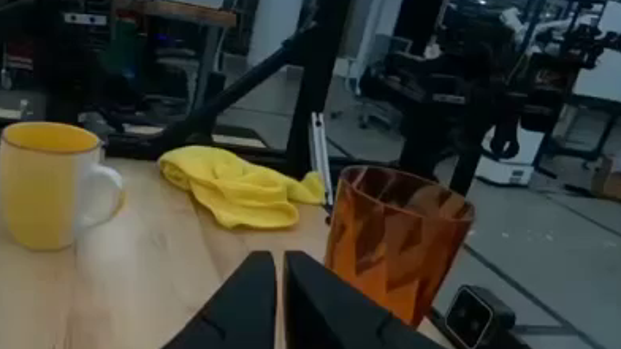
Q1. In three-dimensional space, how far apart are the surface at x=544, y=229 and the surface at x=555, y=221?
A1. 0.26m

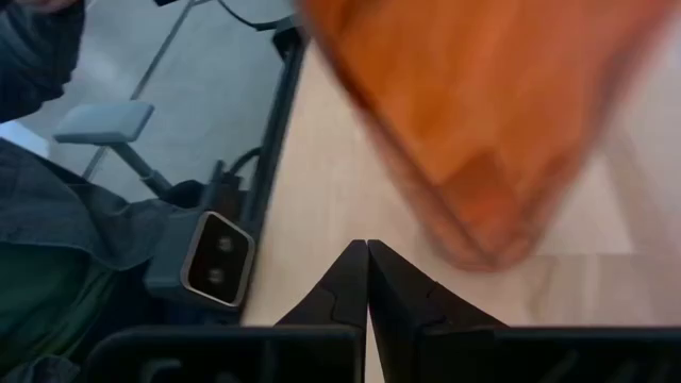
Q2. In three-dimensional space, how far apart are the surface at x=250, y=283 and the surface at x=403, y=302?
A2. 0.15m

